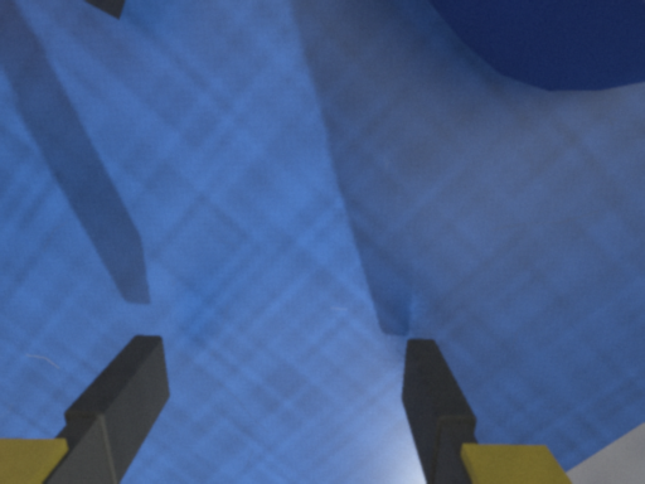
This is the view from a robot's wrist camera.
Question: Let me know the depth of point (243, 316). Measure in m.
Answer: 0.11

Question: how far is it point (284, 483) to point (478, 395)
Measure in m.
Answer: 0.08

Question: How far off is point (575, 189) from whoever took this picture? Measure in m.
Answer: 0.10

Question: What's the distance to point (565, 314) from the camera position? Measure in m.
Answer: 0.11

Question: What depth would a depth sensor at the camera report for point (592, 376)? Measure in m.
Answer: 0.11

